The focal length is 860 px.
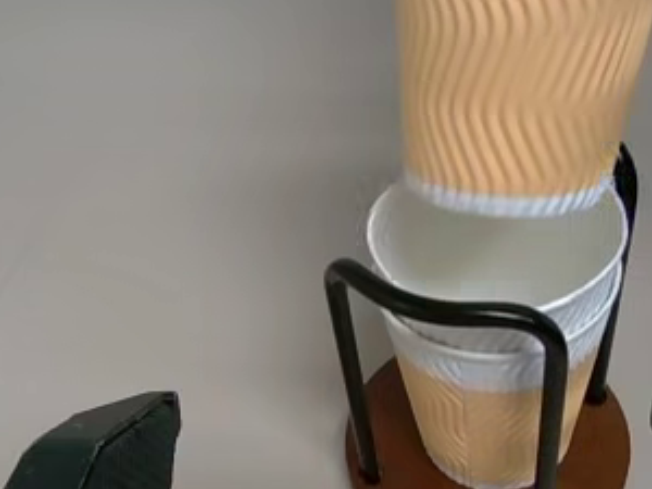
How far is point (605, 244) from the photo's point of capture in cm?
23.2

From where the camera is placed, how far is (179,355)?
14.66 inches

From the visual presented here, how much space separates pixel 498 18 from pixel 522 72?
0.53 inches

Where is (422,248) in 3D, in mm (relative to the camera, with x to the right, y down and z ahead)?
(27, 2, 242)

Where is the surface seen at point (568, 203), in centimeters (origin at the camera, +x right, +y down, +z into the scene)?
(6.0, -1.0, 21.6)

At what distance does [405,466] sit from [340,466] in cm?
2.6

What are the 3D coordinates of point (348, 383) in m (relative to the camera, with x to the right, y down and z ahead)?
(0.007, 0.045, 0.275)

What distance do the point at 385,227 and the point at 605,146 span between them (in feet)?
0.214

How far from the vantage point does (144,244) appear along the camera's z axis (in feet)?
1.413

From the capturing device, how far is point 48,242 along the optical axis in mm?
444

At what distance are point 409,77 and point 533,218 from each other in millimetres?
47

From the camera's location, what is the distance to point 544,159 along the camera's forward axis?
0.677 ft

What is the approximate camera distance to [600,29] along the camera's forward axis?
0.618 ft

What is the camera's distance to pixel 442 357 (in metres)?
0.243

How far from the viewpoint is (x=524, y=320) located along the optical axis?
0.688 ft

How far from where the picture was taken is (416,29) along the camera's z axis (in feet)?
0.662
